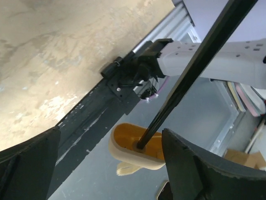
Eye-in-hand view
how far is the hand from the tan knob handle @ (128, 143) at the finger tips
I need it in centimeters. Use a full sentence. The separation between the fingertips and the tan knob handle @ (128, 143) measures 1.9 centimeters.
